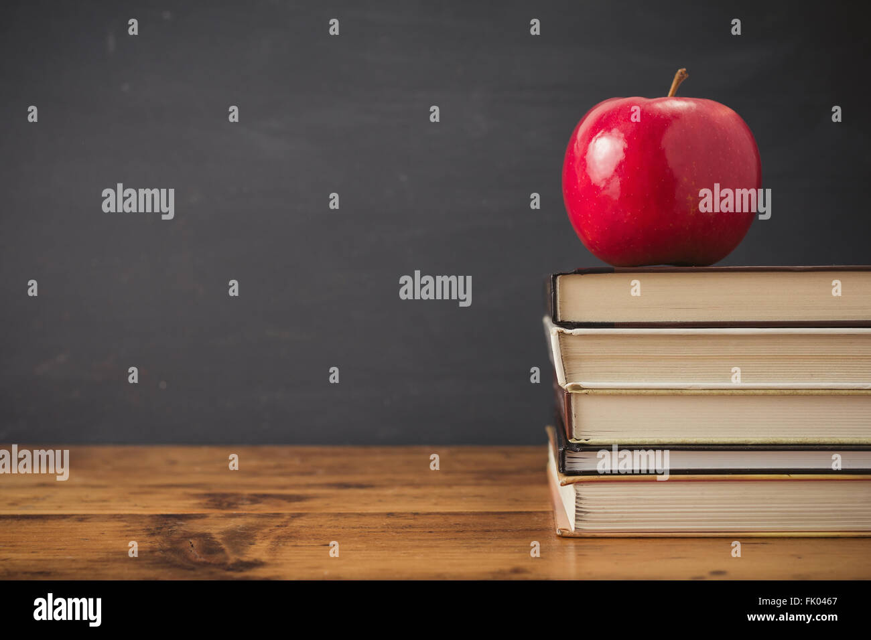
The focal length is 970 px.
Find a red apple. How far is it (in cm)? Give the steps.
Position in the image: (658, 179)
Edges: (565, 199), (758, 158)
Apparent size = √((758 - 565)² + (199 - 158)²) = 197 px
Actual size ≈ 7.8 cm
Distance from the camera = focal length · actual size / apparent size = 970 · 7.8 / 197 = 38.4 cm
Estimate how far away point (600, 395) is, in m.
0.36
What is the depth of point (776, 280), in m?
0.36
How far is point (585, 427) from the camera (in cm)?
35.8
